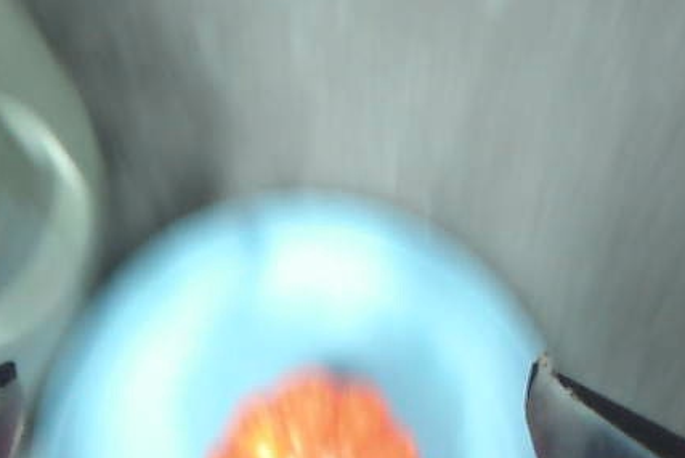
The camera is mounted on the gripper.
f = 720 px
Input: Side offset from my fingertips to the blue plate seen at (259, 288)?
Output: left: 0.8 centimetres
Input: Estimate how much forward motion is left before the fingertips come level with the blue plate seen at (259, 288).
A. 30.7 centimetres
B. 55.9 centimetres
C. 9.3 centimetres
D. 16.9 centimetres
Output: D. 16.9 centimetres
